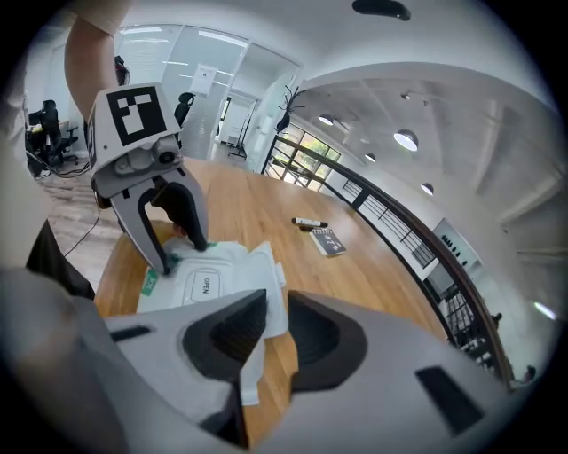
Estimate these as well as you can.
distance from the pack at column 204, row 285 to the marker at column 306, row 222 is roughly 313 millimetres
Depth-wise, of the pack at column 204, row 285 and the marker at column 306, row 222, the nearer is the pack.
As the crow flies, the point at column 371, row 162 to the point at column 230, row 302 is 7262 millimetres.
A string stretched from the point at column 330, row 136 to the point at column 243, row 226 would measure 5803 millimetres.
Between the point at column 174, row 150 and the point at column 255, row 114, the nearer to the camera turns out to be the point at column 174, row 150.
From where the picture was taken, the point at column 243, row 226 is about 282 millimetres away.
